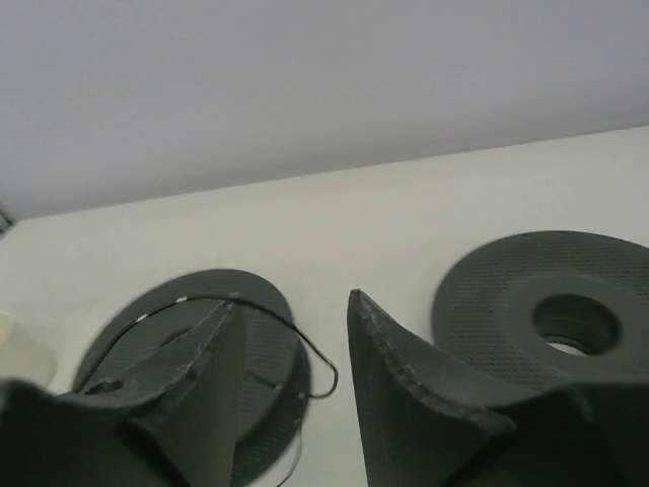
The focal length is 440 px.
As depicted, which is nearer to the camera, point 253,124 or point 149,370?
point 149,370

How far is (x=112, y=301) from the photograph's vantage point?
53.2 centimetres

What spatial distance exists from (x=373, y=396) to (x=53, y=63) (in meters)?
0.682

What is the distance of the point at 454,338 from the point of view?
328 millimetres

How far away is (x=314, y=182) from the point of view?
0.650 meters

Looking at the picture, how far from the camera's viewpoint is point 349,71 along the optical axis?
1.912 feet

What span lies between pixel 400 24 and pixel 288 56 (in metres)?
0.146

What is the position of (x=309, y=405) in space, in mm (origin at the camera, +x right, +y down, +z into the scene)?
(-14, 141, 380)

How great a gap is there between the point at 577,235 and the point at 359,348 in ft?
1.101

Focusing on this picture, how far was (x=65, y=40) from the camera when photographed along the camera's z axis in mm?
557

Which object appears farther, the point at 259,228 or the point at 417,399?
the point at 259,228

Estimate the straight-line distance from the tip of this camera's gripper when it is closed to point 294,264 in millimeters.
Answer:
374

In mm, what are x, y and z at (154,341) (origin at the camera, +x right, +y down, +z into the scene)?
(-152, 86, 376)

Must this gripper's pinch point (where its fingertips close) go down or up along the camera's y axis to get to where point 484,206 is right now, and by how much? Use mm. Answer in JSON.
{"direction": "up", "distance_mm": 63}

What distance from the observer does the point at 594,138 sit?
0.601 m

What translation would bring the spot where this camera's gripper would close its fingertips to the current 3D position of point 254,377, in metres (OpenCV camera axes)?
(-0.044, 0.086, 0.182)

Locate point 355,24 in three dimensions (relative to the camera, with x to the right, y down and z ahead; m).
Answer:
(0.036, -0.273, 0.544)

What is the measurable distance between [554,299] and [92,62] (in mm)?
620

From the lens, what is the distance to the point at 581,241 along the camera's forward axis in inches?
14.74

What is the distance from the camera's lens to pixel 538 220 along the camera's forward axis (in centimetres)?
50.2

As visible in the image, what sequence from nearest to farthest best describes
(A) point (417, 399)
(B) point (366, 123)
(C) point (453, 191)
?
(A) point (417, 399)
(C) point (453, 191)
(B) point (366, 123)

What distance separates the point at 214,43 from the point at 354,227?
0.989 feet

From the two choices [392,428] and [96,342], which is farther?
[96,342]

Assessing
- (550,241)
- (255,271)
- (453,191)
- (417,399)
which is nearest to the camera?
(417,399)

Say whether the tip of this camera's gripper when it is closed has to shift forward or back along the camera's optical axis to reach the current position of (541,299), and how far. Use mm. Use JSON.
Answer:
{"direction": "forward", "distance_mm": 191}

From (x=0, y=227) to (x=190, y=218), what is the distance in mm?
424

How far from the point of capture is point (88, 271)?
1.940 feet
